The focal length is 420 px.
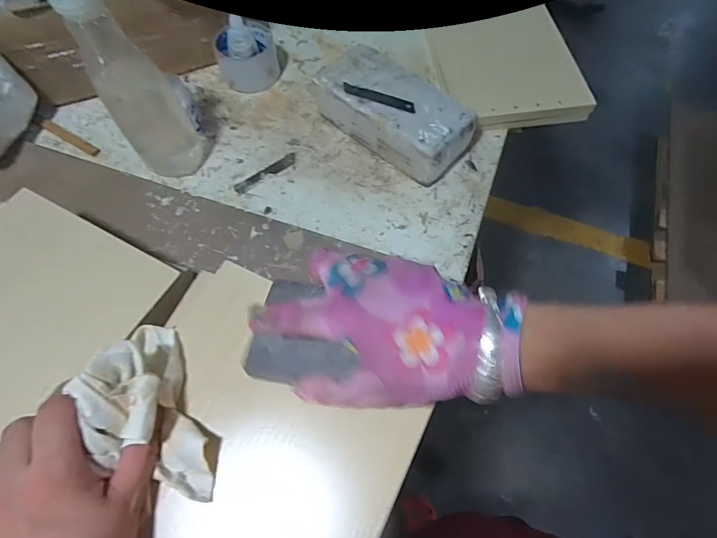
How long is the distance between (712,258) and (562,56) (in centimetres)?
124.8

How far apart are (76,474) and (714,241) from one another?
6.002ft

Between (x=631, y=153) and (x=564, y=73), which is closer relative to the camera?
(x=564, y=73)

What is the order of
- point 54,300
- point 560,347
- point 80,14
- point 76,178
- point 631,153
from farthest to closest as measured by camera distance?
point 631,153
point 76,178
point 54,300
point 80,14
point 560,347

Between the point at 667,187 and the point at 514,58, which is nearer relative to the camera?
the point at 514,58

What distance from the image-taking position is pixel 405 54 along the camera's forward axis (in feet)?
2.149

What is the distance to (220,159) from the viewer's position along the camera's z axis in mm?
573

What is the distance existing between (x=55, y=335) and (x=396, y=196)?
1.296 feet

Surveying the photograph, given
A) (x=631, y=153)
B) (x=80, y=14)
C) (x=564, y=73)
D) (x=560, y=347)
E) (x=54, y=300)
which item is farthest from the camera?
(x=631, y=153)

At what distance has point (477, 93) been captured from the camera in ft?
2.184

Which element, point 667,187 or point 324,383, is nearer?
point 324,383

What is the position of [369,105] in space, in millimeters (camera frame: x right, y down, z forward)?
(15, -205, 522)

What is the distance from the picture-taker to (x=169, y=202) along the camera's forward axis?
1.717 ft

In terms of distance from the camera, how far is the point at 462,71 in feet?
2.219

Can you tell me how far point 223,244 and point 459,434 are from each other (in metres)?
0.941

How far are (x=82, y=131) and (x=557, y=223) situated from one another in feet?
4.846

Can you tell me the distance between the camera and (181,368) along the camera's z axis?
300 millimetres

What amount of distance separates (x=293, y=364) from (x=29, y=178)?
480 mm

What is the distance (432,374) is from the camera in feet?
0.746

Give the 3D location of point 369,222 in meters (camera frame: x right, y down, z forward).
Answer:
(0.015, -0.058, 0.519)

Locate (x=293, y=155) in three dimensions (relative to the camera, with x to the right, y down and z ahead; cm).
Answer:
(-8.7, -15.4, 57.3)

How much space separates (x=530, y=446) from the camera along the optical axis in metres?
1.173

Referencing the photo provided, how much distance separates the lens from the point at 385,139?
523 millimetres
